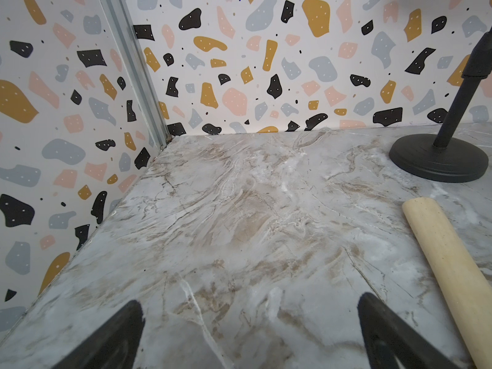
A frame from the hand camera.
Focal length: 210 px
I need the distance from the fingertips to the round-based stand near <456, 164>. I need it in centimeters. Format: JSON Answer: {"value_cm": 35.9}
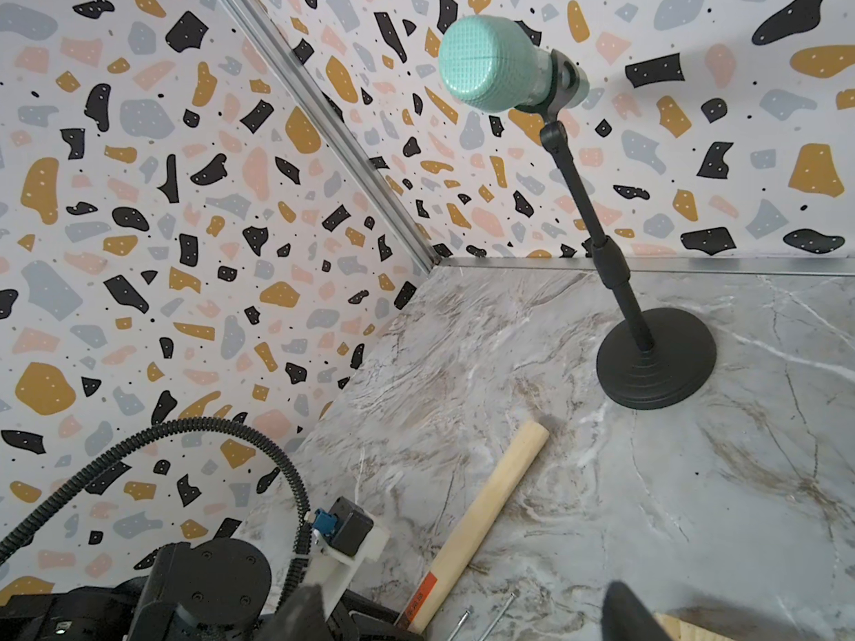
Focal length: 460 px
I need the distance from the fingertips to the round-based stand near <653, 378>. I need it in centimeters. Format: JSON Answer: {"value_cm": 39.7}
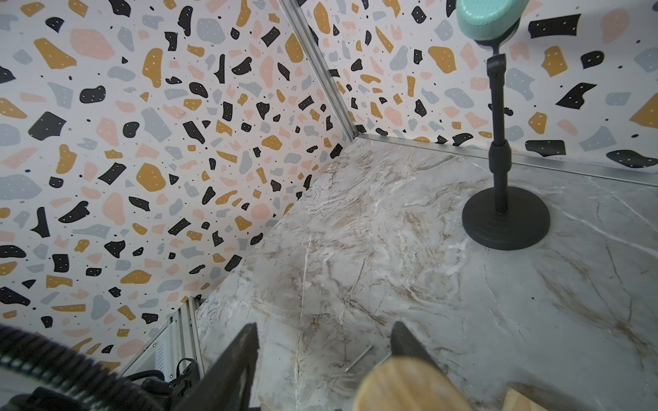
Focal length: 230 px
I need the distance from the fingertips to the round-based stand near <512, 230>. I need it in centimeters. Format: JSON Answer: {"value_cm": 38.9}
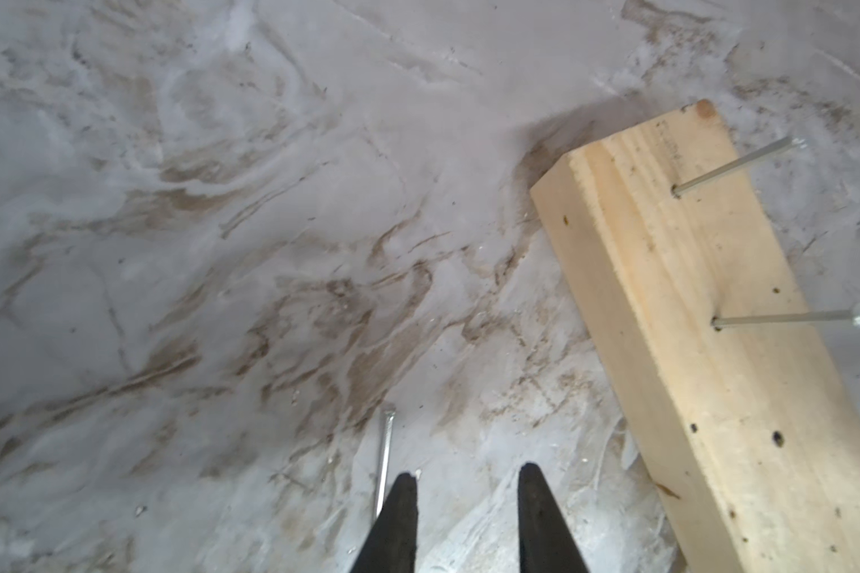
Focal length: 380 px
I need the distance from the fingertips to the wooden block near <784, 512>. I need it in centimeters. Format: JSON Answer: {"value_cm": 13.8}
